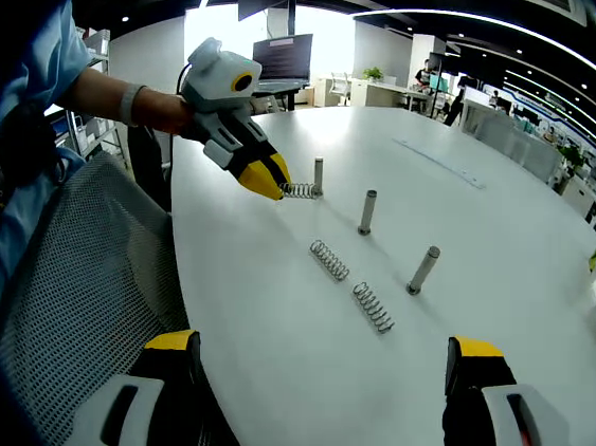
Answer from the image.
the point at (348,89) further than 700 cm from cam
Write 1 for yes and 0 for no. 0
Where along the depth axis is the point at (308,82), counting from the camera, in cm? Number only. 85.1
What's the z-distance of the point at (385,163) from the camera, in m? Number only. 0.440
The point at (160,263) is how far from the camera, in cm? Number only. 26.5
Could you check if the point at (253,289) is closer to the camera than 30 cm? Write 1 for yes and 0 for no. 1
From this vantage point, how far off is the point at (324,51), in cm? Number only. 346.6
